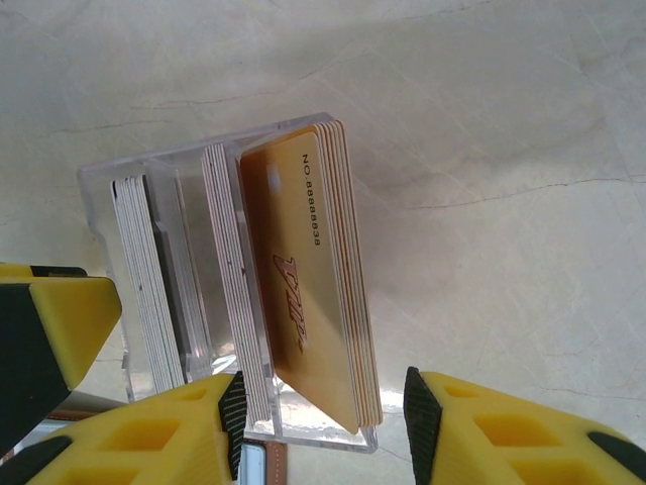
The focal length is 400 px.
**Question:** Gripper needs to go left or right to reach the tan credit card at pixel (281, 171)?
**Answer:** left

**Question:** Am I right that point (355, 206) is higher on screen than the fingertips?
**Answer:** yes

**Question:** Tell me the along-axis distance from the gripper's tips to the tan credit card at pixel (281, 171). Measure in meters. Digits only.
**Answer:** 0.044

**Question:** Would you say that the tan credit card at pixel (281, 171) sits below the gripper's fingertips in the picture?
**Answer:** no

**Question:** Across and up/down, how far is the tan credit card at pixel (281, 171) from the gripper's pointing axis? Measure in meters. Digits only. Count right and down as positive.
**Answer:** [-0.012, -0.041]

